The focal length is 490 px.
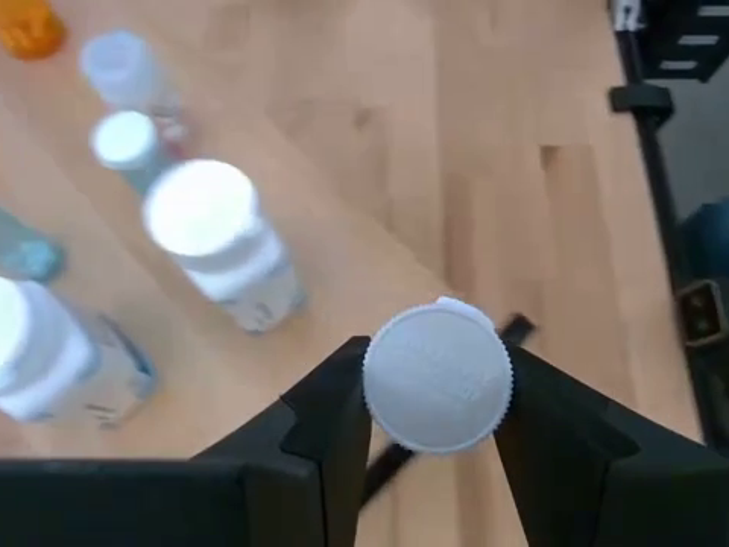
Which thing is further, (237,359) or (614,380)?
(614,380)

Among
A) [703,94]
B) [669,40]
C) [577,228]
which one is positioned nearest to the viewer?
[577,228]

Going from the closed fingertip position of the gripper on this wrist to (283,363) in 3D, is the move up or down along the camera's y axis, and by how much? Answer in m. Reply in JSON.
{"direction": "down", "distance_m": 0.024}

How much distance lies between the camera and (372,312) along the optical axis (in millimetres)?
249

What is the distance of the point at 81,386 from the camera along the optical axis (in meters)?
0.19

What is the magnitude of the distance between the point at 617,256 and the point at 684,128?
4.533 feet

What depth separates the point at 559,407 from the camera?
0.07 m

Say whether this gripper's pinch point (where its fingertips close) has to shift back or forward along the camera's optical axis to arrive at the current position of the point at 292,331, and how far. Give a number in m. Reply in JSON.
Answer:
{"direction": "forward", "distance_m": 0.138}

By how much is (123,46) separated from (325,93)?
0.26 metres

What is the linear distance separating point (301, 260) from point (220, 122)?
103mm

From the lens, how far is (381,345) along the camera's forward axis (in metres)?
0.09

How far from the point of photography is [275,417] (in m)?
0.07

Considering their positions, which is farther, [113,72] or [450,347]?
[113,72]

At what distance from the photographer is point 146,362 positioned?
0.794 feet

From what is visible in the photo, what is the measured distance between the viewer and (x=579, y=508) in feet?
0.22

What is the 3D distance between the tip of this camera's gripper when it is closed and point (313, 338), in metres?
0.14

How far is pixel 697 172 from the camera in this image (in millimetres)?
1413

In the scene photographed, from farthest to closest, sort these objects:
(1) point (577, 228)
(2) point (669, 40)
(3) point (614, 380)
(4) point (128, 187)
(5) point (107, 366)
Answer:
1. (2) point (669, 40)
2. (1) point (577, 228)
3. (3) point (614, 380)
4. (4) point (128, 187)
5. (5) point (107, 366)

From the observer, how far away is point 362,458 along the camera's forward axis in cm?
9.3

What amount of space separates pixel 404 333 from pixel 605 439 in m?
0.04

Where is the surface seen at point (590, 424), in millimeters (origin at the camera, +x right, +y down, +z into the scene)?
(31, 21, 66)

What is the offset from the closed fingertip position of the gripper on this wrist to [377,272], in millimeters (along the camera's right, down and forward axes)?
(-7, -20, 148)

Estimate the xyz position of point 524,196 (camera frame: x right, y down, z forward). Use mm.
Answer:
(143, -68, 432)

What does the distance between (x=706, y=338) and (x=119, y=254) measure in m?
0.40

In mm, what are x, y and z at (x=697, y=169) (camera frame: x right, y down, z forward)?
(993, -310, 1417)

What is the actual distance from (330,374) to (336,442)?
0.063ft

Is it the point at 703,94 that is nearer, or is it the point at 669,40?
the point at 669,40
